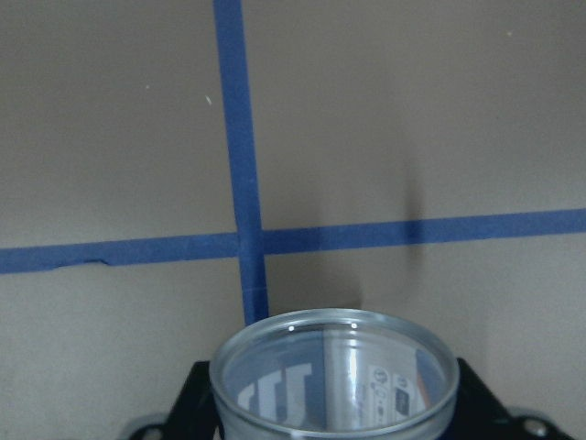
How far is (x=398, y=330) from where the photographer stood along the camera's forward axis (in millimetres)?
158

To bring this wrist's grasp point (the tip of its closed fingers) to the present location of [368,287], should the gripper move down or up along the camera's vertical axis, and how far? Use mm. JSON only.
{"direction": "up", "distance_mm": 30}

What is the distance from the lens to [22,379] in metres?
0.177

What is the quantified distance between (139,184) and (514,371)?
0.180m

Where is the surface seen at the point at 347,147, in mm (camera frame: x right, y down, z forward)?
(21, -29, 169)

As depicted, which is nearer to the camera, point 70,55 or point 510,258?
point 70,55

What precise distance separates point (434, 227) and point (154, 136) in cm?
11.8

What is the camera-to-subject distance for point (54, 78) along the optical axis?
0.517ft

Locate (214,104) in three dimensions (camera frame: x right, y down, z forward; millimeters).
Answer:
(-30, -45, 163)

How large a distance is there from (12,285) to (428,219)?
17.0 cm

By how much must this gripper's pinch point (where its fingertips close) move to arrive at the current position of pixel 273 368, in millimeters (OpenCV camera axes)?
(-20, -4, -4)

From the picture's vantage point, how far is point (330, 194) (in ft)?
0.561

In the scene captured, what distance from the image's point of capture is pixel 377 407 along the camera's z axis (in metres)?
0.155

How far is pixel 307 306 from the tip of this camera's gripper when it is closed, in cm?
3.0

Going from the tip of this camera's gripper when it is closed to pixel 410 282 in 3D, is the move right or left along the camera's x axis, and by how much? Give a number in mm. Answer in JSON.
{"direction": "right", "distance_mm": 37}

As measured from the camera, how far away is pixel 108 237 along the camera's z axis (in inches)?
6.66

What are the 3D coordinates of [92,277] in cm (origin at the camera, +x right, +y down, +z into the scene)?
(-8.2, 2.2, 17.1)

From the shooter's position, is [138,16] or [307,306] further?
[307,306]

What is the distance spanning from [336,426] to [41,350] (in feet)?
0.405

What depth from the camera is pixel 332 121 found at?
167 millimetres

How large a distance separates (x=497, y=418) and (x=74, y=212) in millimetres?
160

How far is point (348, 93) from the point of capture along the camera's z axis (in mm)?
165

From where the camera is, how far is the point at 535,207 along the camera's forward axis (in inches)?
6.96

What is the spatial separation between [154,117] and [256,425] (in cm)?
11.4
